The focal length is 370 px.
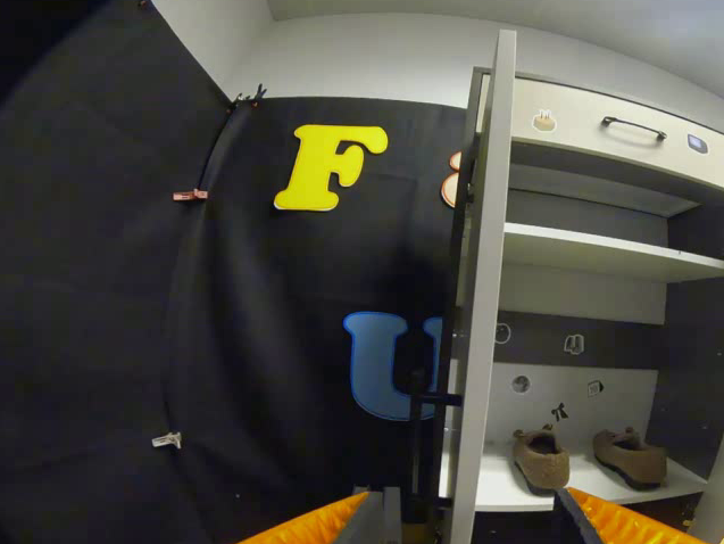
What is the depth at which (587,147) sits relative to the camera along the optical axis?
18.73 inches

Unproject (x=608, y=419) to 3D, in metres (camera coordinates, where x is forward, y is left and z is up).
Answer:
(0.623, -0.551, -0.379)

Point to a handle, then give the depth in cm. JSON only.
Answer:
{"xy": [634, 126], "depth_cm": 46.0}

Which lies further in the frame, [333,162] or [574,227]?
[333,162]

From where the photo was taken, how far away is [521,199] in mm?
765

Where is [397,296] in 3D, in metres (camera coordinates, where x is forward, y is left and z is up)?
(0.969, -0.094, -0.074)

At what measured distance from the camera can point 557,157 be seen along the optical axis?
52.6 centimetres

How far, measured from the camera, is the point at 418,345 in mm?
939

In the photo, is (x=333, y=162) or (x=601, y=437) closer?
(x=601, y=437)

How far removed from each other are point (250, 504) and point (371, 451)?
1.506 ft

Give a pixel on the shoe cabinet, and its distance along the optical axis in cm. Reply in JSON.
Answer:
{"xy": [617, 252], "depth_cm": 47.1}

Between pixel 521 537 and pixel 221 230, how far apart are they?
1175 mm

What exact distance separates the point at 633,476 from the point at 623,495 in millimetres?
45

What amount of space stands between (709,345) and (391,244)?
2.711 ft

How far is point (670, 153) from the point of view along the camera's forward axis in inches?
17.10

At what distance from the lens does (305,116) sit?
1.110m

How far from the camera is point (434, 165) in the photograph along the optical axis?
1.032 m

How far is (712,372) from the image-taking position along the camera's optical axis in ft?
1.336

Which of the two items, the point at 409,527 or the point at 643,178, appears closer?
the point at 643,178
